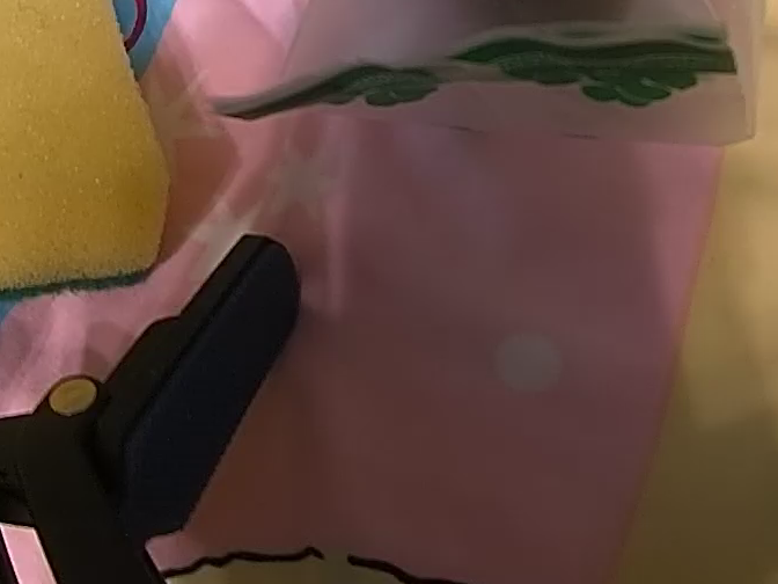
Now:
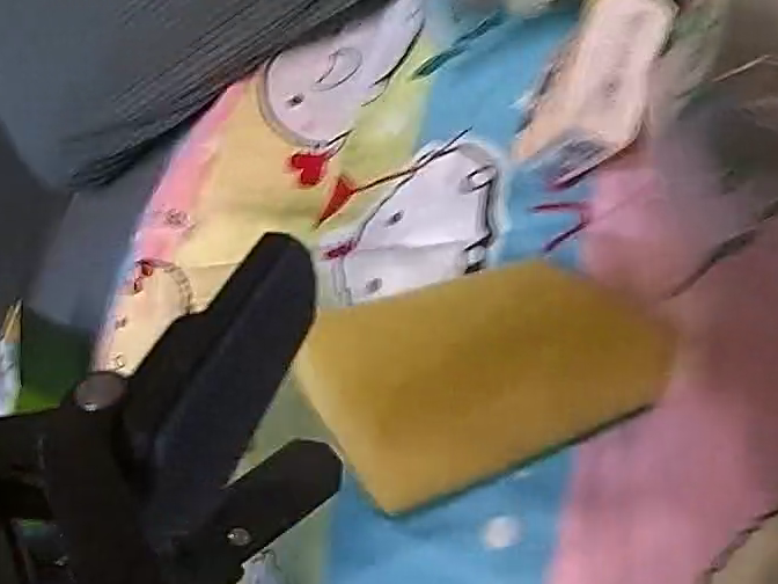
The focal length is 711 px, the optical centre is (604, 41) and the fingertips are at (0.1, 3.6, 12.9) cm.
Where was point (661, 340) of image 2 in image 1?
[174, 172]
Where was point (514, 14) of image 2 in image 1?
out of view
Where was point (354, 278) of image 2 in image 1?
out of view
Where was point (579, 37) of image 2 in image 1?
out of view
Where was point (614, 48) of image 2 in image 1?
out of view
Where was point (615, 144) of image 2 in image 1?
out of view
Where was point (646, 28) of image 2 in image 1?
out of view
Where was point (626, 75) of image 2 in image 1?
out of view
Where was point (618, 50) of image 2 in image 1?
out of view
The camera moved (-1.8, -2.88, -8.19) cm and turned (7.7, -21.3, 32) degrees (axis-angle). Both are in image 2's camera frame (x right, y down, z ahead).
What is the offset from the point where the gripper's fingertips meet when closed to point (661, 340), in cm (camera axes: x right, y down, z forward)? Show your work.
Match in image 1: (174, 172)
Lens distortion: too large to triangulate
Depth by eye ~ 19.6 cm
Right of the camera ~ 1.7 cm
Down from the camera ~ 8.8 cm
Offset = (right, down, depth) - fingertips = (1.7, 8.8, 19.6) - (0.1, 3.6, 12.9) = (1.6, 5.2, 6.7) cm
Between the fingers? no
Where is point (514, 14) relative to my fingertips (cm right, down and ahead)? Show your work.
Match in image 1: out of view, so can't triangulate
Depth by eye ~ 28.9 cm
Right of the camera = (x - centre x) * depth / focal length = (514 - 604) * 28.9 / 711 = -3.7 cm
Down from the camera = (y - centre y) * depth / focal length = (14 - 41) * 28.9 / 711 = -1.1 cm
Offset = (right, down, depth) - fingertips = (-3.7, -1.1, 28.9) - (0.1, 3.6, 12.9) = (-3.8, -4.7, 16.0) cm
Between the fingers? no
